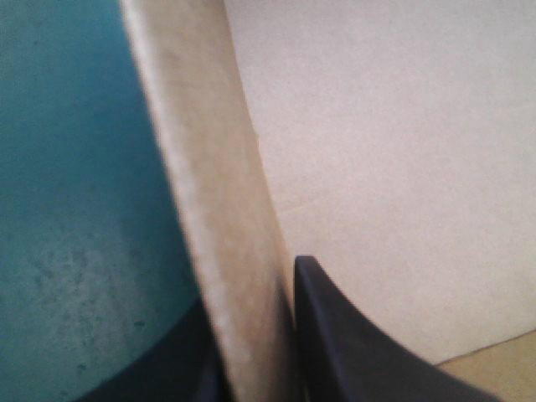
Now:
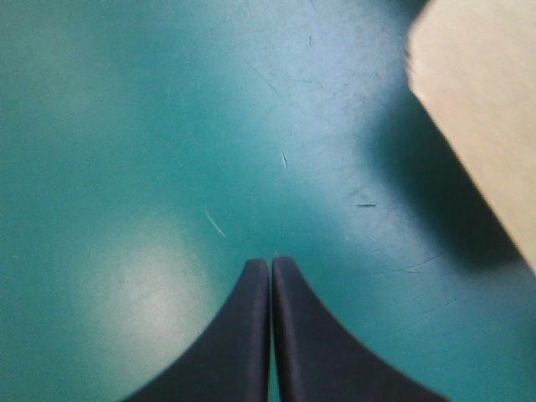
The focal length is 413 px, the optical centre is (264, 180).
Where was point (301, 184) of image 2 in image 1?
out of view
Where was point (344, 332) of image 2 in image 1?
on the gripper
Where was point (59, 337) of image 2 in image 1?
out of view
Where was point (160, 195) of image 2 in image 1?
out of view
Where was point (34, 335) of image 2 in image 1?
out of view
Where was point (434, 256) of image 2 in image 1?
out of view
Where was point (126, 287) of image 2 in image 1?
out of view
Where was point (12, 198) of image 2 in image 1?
out of view
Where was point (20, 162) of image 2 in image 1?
out of view
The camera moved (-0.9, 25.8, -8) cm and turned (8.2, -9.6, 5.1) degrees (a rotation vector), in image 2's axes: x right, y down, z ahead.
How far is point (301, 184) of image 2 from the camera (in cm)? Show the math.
Match in image 1: out of view, so can't triangulate
Depth ~ 23.8 cm
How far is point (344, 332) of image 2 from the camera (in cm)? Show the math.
Match in image 1: it moves with the camera, so can't triangulate
Depth ~ 7.9 cm
